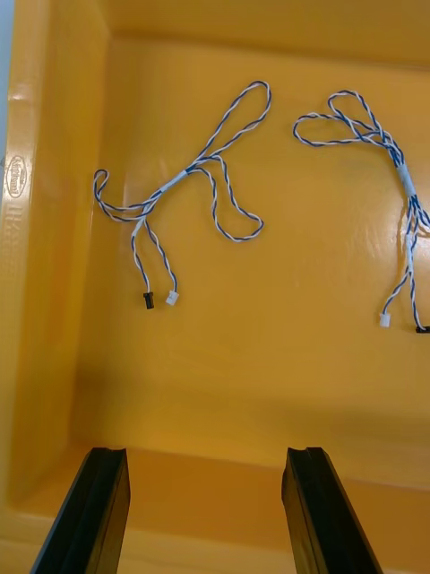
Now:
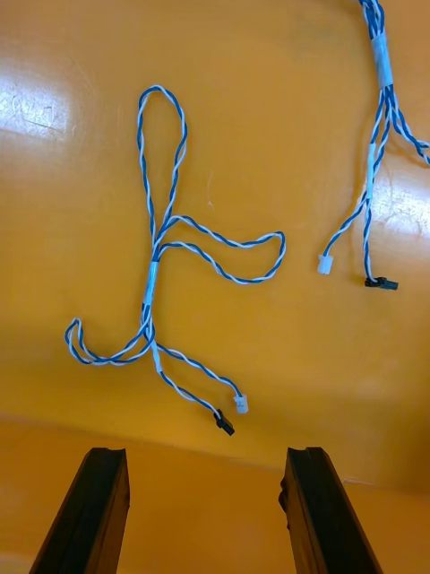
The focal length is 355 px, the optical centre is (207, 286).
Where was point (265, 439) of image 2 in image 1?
[354, 458]
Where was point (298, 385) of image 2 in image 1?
[375, 412]
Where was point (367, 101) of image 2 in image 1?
[400, 206]
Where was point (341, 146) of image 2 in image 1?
[385, 237]
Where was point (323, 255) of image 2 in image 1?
[383, 313]
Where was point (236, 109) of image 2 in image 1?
[309, 221]
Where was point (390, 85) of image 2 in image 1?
[414, 195]
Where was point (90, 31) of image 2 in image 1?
[209, 184]
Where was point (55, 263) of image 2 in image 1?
[191, 336]
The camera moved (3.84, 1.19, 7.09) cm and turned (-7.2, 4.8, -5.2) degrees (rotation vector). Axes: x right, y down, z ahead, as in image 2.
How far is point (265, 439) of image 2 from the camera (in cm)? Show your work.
In image 1: (354, 458)
Lens distortion: small
Corrected for the turn = (354, 458) rotated by (7.2, -4.8, 5.2) degrees = (301, 412)
Disparity in x = 301 - 265 = 36 px
Pixels from centre = 301 - 207 = 94 px
Depth = (focal length · move right - pixels from centre · move ahead) / disparity = (355 · 3.84 - 94 · 7.09) / 36 = (1363.2 - 666.46) / 36 = 696.74 / 36 = 19.4 cm
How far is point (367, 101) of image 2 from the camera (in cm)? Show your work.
In image 1: (400, 206)
Lens distortion: small
Corrected for the turn = (400, 206) rotated by (7.2, -4.8, 5.2) degrees = (377, 179)
Disparity in y = 179 - 101 = 78 px
Pixels from centre = 179 - 286 = -107 px
Depth = (focal length · move down - pixels from centre · move ahead) / disparity = (355 · 1.19 - (-107) · 7.09) / 78 = (422.45 - (-758.63)) / 78 = 1181.08 / 78 = 15.1 cm
